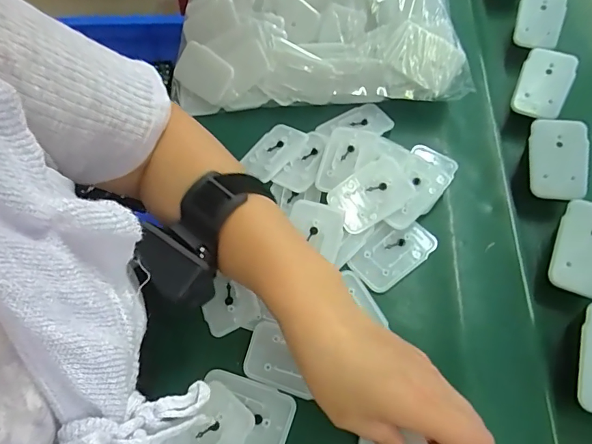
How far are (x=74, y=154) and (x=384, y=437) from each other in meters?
0.238

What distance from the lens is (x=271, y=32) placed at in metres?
0.402

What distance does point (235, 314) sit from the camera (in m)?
0.328

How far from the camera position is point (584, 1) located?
492mm

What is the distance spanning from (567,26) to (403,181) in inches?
11.62

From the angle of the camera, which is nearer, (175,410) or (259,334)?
(175,410)

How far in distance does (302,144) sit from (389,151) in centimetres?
8.1

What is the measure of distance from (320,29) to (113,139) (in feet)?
0.792

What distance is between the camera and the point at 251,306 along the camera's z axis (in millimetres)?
328

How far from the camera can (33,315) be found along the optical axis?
15.2 centimetres

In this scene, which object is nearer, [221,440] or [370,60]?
[221,440]

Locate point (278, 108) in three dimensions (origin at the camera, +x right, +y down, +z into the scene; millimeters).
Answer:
(-17, -113, 424)

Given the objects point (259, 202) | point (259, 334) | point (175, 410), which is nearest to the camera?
point (175, 410)

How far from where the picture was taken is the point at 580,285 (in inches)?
12.09

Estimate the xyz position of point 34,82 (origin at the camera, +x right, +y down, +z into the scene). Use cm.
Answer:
(-12.7, -6.8, 20.5)

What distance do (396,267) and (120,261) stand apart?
21.3 centimetres

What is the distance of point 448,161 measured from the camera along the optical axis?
0.376 metres

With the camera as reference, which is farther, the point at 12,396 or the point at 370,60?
the point at 370,60

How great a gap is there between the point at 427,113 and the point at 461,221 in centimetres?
11.1

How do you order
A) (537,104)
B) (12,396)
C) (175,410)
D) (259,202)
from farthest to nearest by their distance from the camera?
(537,104) → (259,202) → (175,410) → (12,396)

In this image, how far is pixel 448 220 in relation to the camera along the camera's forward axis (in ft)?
1.153

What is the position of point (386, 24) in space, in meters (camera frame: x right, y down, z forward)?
(0.081, -0.179, 0.387)

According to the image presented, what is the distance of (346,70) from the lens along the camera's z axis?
39.4cm
